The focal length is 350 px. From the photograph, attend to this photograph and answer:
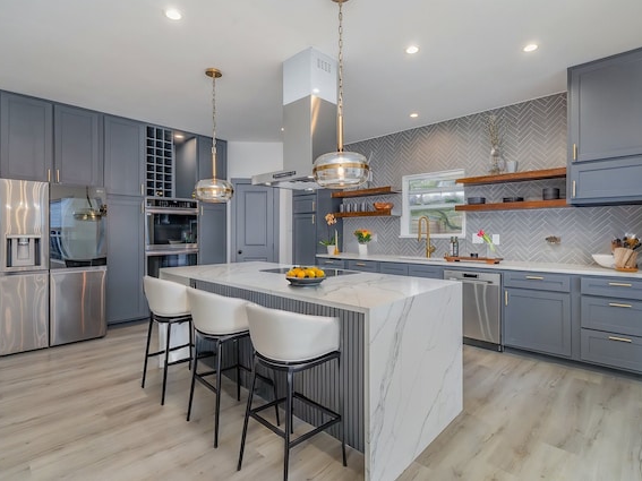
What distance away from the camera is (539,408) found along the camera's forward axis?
2484 mm

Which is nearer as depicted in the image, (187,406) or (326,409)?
(326,409)

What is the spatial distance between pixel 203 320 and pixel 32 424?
136 cm

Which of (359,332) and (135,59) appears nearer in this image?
(359,332)

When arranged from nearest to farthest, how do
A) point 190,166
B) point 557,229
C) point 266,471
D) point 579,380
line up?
point 266,471 < point 579,380 < point 557,229 < point 190,166

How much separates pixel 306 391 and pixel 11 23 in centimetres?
340

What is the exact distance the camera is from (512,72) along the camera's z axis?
3.28m

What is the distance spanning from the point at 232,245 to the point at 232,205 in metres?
0.66

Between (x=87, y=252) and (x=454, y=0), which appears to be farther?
(x=87, y=252)

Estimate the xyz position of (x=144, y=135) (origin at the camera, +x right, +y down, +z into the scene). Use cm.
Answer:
(-243, -145, 491)

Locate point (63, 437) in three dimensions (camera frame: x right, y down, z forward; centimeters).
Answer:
(-160, 123, 224)

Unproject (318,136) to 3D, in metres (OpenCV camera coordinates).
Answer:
(-0.02, -0.90, 3.05)

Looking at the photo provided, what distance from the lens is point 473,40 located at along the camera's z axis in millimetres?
2731

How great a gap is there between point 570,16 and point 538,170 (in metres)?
1.68

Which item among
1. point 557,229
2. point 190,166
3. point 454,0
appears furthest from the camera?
point 190,166

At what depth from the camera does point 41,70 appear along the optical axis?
3387 mm

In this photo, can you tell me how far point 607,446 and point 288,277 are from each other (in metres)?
2.17

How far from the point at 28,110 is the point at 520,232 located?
5748mm

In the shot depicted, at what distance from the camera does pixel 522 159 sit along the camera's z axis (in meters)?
4.03

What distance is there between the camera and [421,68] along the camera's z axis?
322 centimetres

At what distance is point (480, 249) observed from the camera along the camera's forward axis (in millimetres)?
4379

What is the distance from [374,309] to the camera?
65.6 inches

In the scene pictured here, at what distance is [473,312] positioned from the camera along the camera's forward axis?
149 inches
